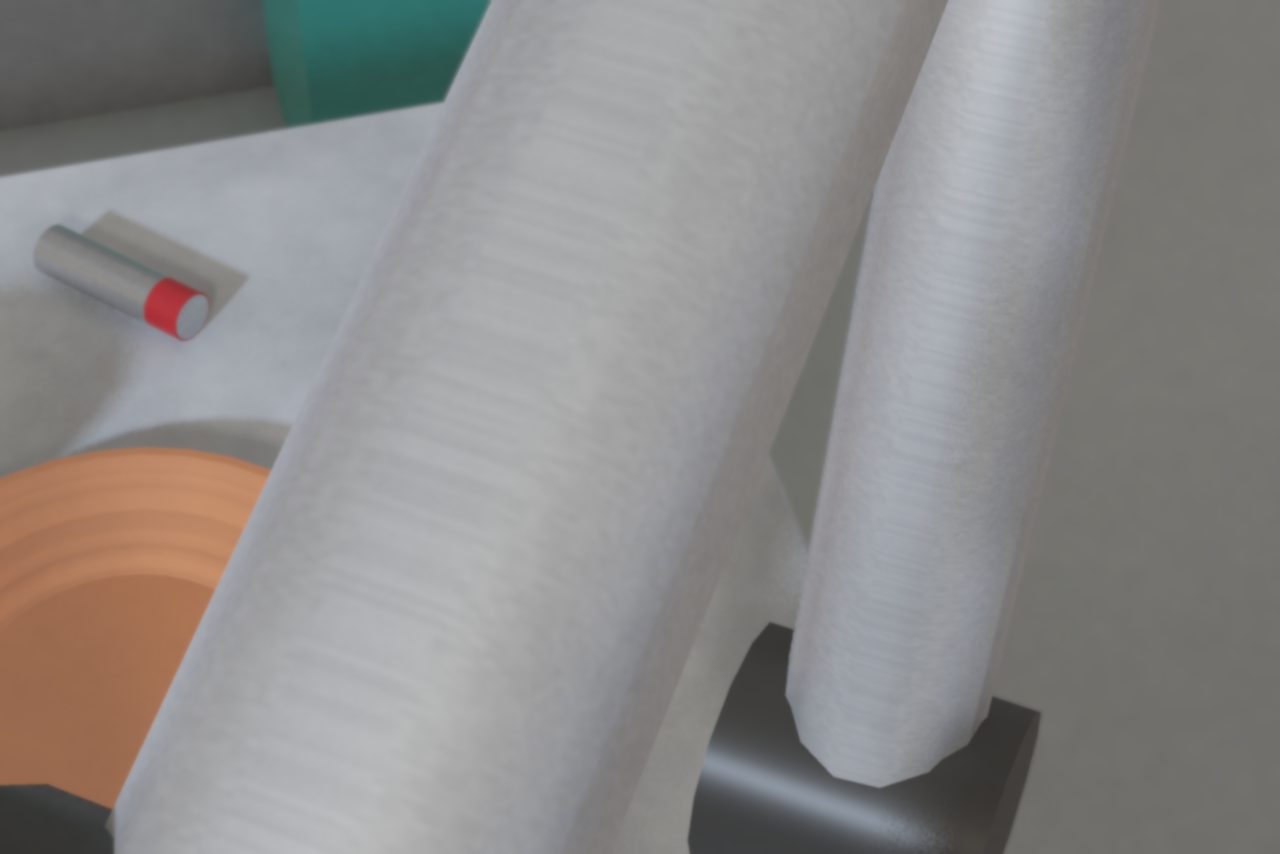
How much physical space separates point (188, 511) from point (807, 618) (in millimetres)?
277

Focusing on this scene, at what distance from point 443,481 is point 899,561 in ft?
0.94

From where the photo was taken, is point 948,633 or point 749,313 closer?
point 749,313

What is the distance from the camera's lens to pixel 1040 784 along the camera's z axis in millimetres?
1752

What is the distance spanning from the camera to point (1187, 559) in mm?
1904

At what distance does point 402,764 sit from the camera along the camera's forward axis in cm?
21.4

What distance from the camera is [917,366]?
475mm

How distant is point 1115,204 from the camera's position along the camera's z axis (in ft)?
7.23

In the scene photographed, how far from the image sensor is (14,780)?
67.9 cm

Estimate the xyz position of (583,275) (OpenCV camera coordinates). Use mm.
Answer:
(-6, -15, 229)

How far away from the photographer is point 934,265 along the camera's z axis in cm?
46.4

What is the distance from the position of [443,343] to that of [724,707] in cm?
32.5

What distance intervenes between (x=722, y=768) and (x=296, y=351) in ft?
1.04

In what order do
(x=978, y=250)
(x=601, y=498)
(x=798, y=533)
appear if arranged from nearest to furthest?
(x=601, y=498) < (x=978, y=250) < (x=798, y=533)

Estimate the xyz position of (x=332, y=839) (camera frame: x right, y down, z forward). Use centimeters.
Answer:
(-2.8, 3.7, 21.1)

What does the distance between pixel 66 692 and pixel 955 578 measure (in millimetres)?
315

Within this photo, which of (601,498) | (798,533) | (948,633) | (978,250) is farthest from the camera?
(798,533)

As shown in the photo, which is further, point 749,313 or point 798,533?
point 798,533

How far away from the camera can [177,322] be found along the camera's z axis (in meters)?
0.80

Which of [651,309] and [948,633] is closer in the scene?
[651,309]

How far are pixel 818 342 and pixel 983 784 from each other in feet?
5.11

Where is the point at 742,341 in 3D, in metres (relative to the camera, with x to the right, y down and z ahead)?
(0.010, -0.009, 0.236)

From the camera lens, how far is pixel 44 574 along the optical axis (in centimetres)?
72.9
